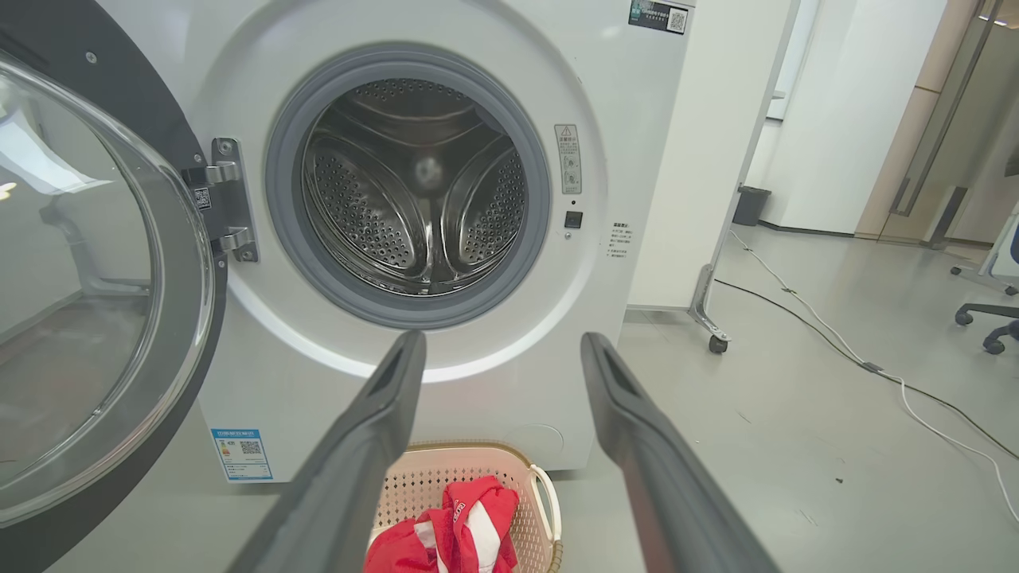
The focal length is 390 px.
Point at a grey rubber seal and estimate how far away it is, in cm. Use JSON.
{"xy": [278, 192], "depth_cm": 45.0}
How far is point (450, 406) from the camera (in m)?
0.589
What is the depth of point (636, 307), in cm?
130.3
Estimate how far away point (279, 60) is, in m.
0.389
